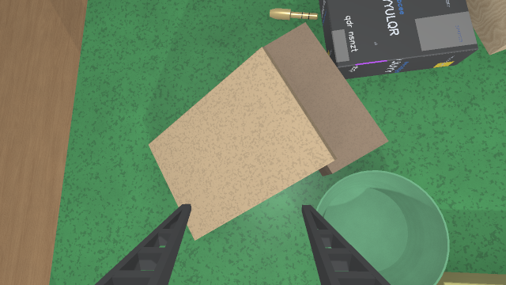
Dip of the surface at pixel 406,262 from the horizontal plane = 66°
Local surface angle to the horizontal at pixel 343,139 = 0°
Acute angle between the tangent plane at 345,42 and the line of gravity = 90°
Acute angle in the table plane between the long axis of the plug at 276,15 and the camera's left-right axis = 9°
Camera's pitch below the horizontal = 79°
